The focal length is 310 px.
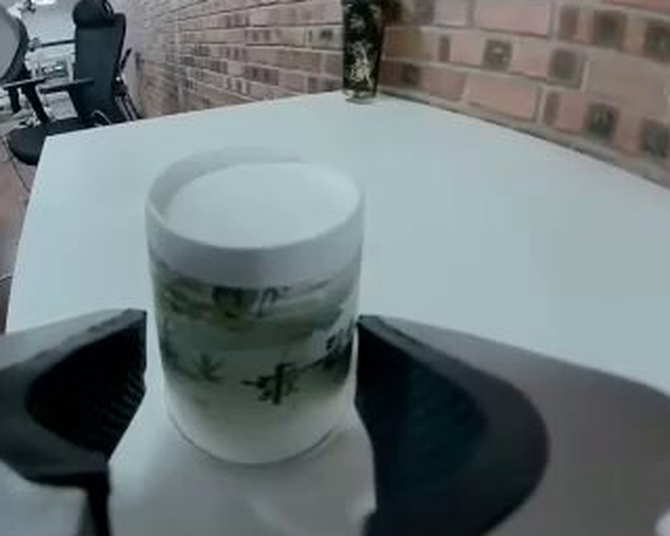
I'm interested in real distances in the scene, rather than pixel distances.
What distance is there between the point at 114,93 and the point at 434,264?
160.5cm

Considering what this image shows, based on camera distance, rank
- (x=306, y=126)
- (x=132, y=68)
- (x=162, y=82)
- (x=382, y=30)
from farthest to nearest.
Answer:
(x=132, y=68)
(x=162, y=82)
(x=382, y=30)
(x=306, y=126)

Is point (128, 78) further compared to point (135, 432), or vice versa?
point (128, 78)

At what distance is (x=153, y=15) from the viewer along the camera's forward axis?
4.463ft

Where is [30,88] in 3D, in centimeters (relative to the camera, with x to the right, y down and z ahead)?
(-152.6, -80.2, 92.9)

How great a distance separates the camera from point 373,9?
0.423 metres

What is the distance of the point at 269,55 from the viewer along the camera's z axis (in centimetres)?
77.7

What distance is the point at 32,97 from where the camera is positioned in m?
0.964

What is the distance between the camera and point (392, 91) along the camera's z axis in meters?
0.567

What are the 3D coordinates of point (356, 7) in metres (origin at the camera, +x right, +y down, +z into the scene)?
(0.064, -0.429, 0.425)

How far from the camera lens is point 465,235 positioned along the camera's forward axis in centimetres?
24.0

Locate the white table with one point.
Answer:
(581,235)

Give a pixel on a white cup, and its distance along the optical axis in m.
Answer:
[256,306], 0.084 m

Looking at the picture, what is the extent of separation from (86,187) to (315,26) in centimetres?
67.1

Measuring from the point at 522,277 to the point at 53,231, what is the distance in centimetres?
32.6

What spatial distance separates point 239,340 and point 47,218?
0.219 m

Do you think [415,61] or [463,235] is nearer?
[463,235]

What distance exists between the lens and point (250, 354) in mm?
91

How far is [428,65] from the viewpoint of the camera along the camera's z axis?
0.492 m
